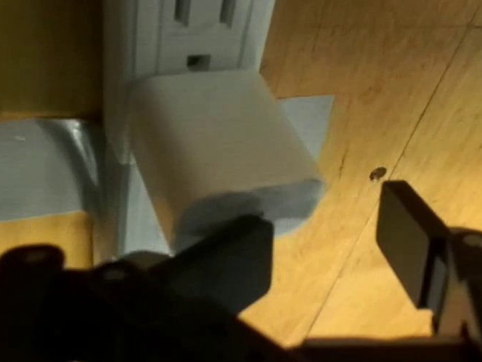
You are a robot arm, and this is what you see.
true width of the charging block (inches) = 1.8
the charging block distance from lens (inches) = 5.4
